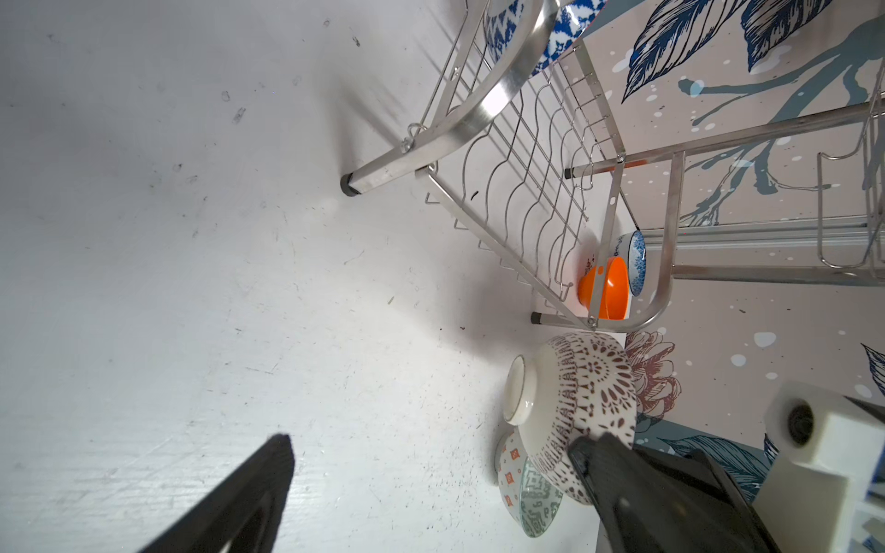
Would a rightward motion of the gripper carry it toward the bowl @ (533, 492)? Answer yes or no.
Yes

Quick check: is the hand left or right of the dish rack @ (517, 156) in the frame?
left

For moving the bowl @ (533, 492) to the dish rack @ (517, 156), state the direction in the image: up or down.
up

